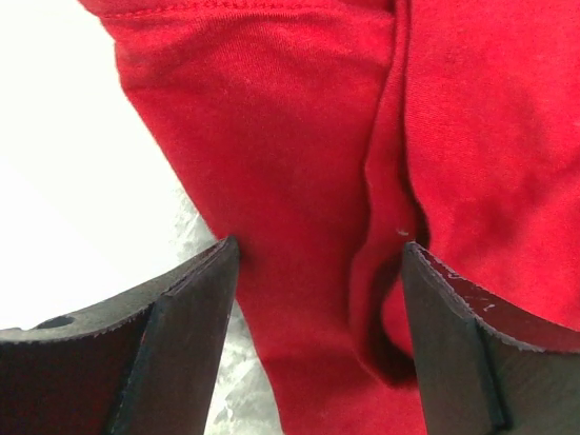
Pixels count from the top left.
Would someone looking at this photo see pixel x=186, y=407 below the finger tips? yes
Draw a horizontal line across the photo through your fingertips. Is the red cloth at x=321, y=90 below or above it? above
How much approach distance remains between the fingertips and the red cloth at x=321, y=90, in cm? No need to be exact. 4
